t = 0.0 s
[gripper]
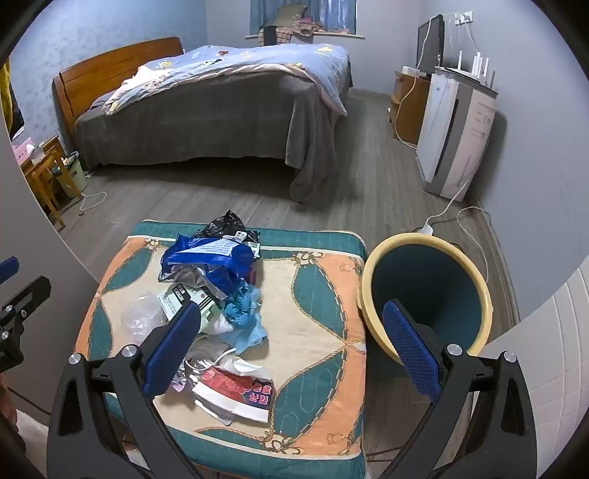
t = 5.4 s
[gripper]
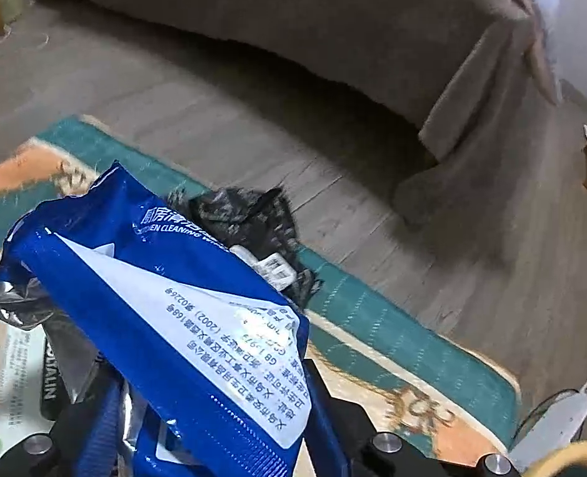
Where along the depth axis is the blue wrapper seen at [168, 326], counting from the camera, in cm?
9.9 centimetres
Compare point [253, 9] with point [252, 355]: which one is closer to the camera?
Point [252, 355]
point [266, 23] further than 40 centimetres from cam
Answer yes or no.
Yes
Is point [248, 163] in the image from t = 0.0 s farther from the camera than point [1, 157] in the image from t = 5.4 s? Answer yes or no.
Yes
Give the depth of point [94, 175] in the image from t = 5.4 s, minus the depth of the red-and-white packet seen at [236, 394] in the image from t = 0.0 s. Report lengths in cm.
7.0 centimetres
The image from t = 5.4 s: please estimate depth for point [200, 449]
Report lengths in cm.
8.0 centimetres
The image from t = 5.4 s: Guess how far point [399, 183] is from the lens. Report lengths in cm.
77.9 centimetres
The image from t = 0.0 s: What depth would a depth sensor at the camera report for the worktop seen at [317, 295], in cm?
34.0 centimetres
